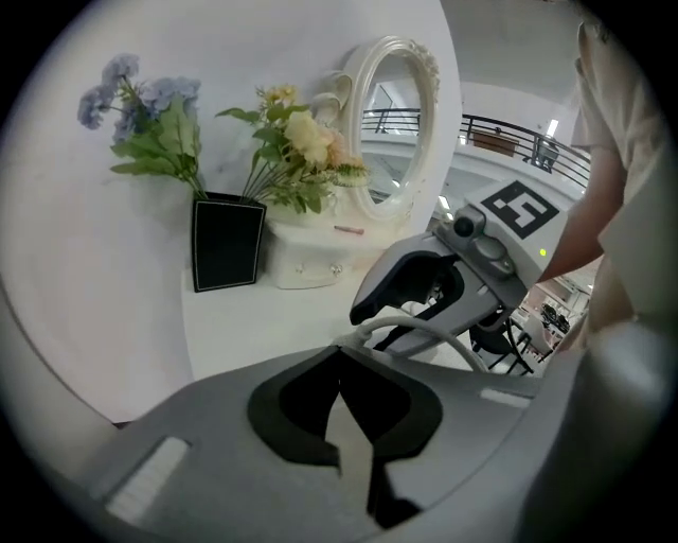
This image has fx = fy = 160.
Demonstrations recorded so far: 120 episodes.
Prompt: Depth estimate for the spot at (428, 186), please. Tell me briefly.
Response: 81.2 centimetres.

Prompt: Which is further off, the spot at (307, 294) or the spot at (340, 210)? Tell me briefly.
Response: The spot at (340, 210) is farther.

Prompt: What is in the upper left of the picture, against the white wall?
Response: Blue flowers

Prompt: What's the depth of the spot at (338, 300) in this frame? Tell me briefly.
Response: It's about 28.0 centimetres away.

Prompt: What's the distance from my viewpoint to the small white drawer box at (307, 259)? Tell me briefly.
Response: Roughly 24.3 centimetres from the viewpoint.

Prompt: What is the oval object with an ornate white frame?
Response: A mirror

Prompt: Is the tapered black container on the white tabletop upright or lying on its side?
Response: Upright

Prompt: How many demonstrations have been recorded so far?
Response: So far, 120 episodes have been recorded.

